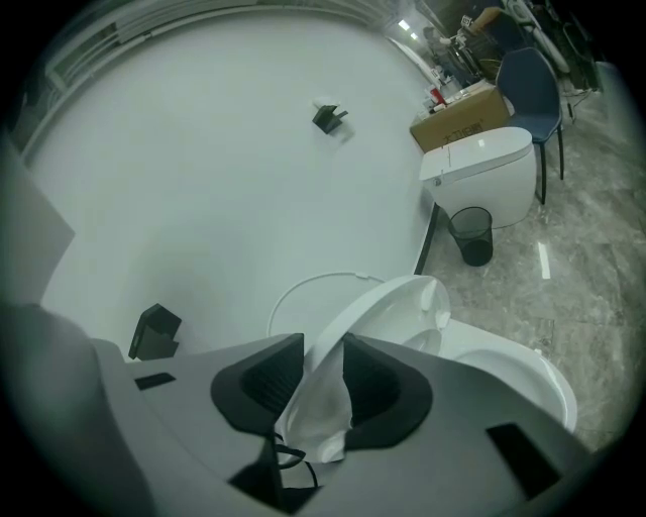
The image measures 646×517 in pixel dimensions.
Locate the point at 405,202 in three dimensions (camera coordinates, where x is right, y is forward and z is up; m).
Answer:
(0.519, 0.869, 0.364)

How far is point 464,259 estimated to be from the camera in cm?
71.3

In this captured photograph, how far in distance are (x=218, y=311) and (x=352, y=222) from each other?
635 mm

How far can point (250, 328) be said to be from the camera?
1.577 feet

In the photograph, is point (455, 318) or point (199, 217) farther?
point (455, 318)

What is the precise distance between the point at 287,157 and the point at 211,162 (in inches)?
11.06

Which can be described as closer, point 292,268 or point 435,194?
point 292,268

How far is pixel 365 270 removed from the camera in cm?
71.3

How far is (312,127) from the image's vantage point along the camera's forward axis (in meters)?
0.57

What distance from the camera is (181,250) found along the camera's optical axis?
1.234ft

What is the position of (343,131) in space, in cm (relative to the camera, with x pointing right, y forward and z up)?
(10.4, 64.8, 66.0)

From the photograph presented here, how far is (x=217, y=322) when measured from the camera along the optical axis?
1.407 feet

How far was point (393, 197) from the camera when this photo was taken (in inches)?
31.88

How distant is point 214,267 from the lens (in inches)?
16.86

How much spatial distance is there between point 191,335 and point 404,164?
1447 millimetres

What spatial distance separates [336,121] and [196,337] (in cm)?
110.6

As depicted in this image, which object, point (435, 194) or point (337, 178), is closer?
point (337, 178)
